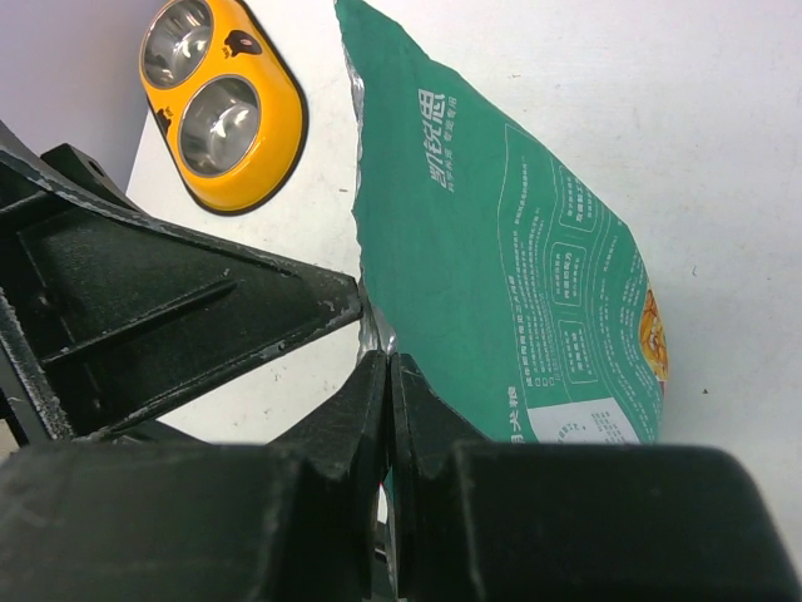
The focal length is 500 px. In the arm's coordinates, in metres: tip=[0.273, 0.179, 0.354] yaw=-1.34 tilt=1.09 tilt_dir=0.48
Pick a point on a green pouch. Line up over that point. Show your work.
Green pouch: pixel (508, 281)
Where the gripper would land: (552, 376)
Offset right in the image ≈ 0.023 m, after correcting for the viewing angle (in raw pixels, the point is left of the landing spot)
Offset up in the image ≈ 0.036 m
Image right, in the arm's axes = (cos(yaw), sin(yaw)) = (cos(-1.34), sin(-1.34)) = (0.229, -0.973)
Image up, in the arm's axes = (-sin(yaw), cos(yaw)) = (0.973, 0.229)
Move = offset right × image right + offset up × image up = 0.023 × (0.229, -0.973) + 0.036 × (0.973, 0.229) = (0.040, -0.014) m
Target = tip + move = (0.273, 0.179) + (0.040, -0.014) = (0.313, 0.165) m
Distance to move = √(0.040² + (-0.014)²) = 0.042 m
Lined up to begin with (within 0.02 m)? 0.042 ≥ 0.02, so no
